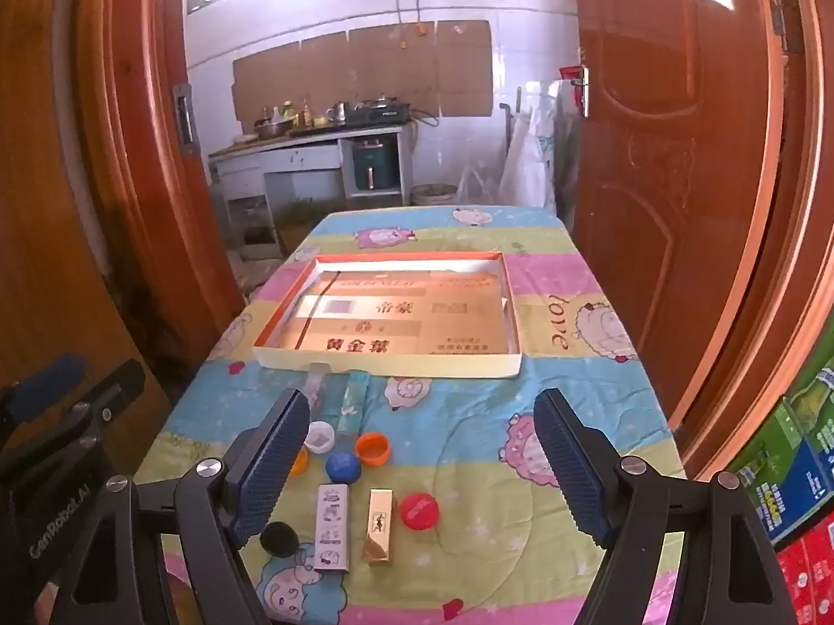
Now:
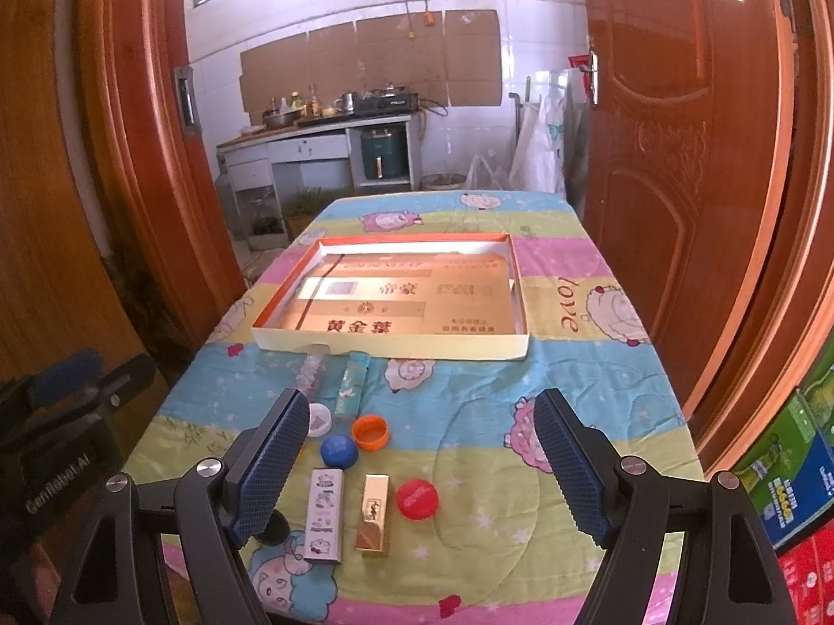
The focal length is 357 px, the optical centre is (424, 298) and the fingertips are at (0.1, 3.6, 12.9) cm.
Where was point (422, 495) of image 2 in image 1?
[424, 508]
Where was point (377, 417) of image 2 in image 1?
[378, 434]
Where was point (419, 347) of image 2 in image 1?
[415, 367]
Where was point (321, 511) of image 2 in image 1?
[329, 524]
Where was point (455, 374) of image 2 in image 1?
[452, 392]
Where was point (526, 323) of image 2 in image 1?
[518, 341]
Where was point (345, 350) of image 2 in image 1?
[345, 368]
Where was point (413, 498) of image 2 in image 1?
[415, 510]
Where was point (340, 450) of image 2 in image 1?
[344, 466]
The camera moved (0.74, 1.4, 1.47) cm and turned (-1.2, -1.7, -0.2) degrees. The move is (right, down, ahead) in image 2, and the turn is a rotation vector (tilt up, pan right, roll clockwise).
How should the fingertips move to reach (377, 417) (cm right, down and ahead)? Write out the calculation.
Match in image 1: (378, 434)
Lens distortion: too large to triangulate
Depth ≈ 28.5 cm
Right of the camera ≈ -3.9 cm
Down from the camera ≈ 9.9 cm
Offset = (right, down, depth) - fingertips = (-3.9, 9.9, 28.5) - (0.1, 3.6, 12.9) = (-4.0, 6.3, 15.6) cm
Between the fingers? no
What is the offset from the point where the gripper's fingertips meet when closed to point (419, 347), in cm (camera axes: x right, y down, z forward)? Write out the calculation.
Match in image 1: (415, 367)
Lens distortion: small
With the camera's turn undone = (415, 367) rotated by (1.2, 1.7, 0.2) degrees = (425, 359)
Disparity in y = 359 - 347 = 12 px
Pixels from centre = 359 - 298 = 61 px
Depth = (focal length * move down - pixels from centre * move ahead) / disparity = (357 * 1.4 - 61 * 1.47) / 12 = (499.8 - 89.67) / 12 = 410.13 / 12 = 34.2 cm
Right of the camera = (x - centre x) * depth / focal length = (419 - 424) * 34.2 / 357 = -0.5 cm
Down from the camera = (y - centre y) * depth / focal length = (347 - 298) * 34.2 / 357 = 4.7 cm
Offset = (right, down, depth) - fingertips = (-0.5, 4.7, 34.2) - (0.1, 3.6, 12.9) = (-0.6, 1.1, 21.3) cm
Between the fingers? no
